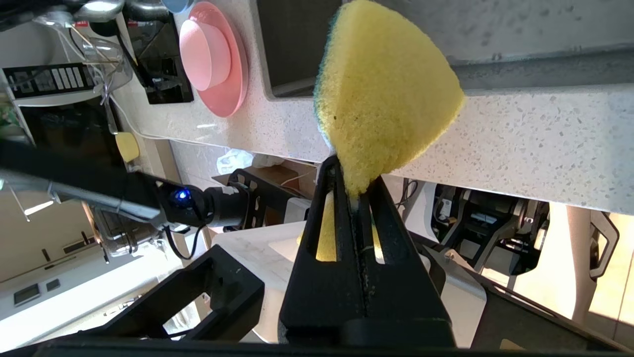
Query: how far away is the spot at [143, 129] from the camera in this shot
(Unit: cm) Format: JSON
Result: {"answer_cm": 108.7}
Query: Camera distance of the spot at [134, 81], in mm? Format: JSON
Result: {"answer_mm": 1003}
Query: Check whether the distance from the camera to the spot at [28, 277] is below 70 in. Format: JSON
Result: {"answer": false}
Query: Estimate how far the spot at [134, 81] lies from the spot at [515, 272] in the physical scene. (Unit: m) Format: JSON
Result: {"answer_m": 1.340}
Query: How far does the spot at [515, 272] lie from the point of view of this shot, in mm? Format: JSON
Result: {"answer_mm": 995}
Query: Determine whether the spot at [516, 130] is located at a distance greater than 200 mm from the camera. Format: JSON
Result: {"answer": true}
